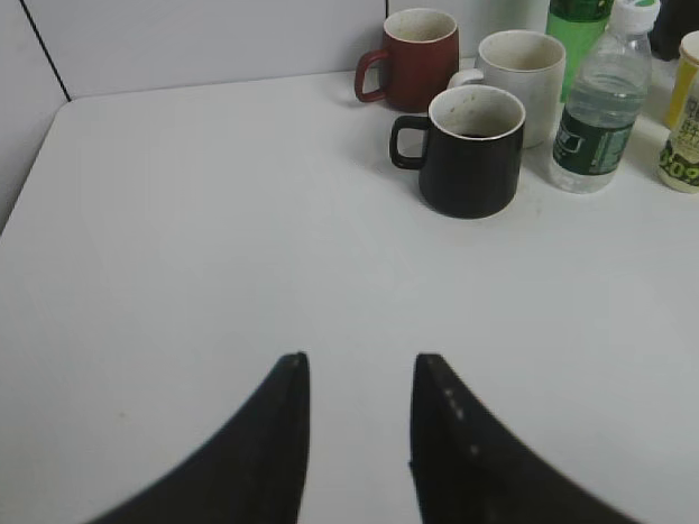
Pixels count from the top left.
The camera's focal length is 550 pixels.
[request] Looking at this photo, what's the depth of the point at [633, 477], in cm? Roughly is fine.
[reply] Approximately 34 centimeters.
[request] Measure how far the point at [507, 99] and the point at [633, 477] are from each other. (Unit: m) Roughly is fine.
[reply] Around 0.31 meters.
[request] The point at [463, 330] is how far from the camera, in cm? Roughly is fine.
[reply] That's 42 centimeters.
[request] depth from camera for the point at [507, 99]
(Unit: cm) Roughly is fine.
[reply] The camera is 48 centimeters from the point at [507, 99].
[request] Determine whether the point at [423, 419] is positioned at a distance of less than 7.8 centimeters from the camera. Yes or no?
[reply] No
